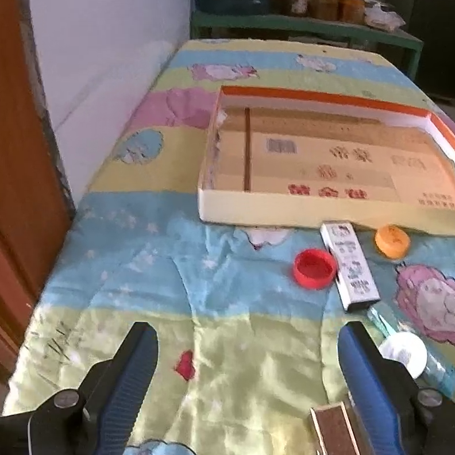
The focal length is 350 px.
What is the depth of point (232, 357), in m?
0.203
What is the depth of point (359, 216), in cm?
27.7
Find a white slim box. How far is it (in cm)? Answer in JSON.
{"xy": [349, 266], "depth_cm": 24.7}
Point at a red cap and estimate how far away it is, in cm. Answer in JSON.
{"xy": [314, 269], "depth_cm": 25.3}
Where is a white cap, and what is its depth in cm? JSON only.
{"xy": [406, 349], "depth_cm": 19.2}
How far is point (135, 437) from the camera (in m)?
0.162
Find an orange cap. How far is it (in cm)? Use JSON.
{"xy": [392, 240], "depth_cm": 26.7}
